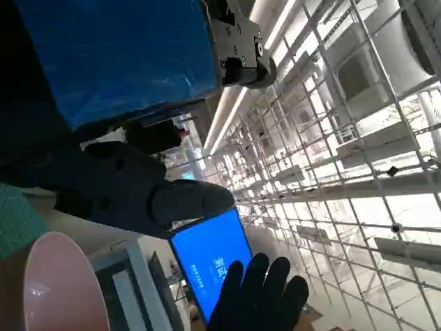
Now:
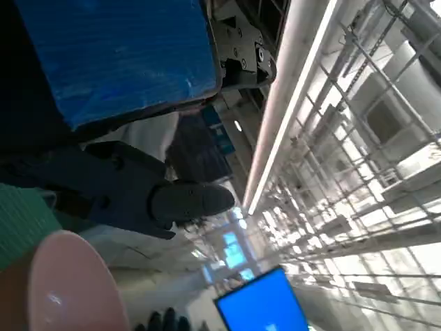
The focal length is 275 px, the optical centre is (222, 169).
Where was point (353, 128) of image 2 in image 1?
[323, 81]
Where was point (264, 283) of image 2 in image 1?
[217, 221]
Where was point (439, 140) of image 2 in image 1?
[399, 103]
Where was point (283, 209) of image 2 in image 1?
[243, 154]
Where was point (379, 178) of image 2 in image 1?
[337, 134]
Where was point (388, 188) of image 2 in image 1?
[343, 144]
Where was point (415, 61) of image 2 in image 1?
[397, 16]
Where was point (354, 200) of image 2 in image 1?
[310, 152]
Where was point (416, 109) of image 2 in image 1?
[386, 69]
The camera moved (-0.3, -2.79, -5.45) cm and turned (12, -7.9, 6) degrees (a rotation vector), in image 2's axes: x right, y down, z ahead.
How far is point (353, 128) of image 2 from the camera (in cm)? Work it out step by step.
In image 1: (323, 81)
Lens distortion: small
With the camera's turn undone = (323, 81) rotated by (-12, 7.9, -6) degrees = (355, 126)
Parallax in x = 355 - 353 = 2 px, too small to triangulate
Estimated depth ≈ 338.7 cm
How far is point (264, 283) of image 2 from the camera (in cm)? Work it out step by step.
In image 1: (217, 221)
Lens distortion: small
With the camera's turn undone = (217, 221) rotated by (-12, 7.9, -6) degrees = (265, 283)
Parallax in x = 265 - 264 = 1 px, too small to triangulate
Estimated depth ≈ 131.2 cm
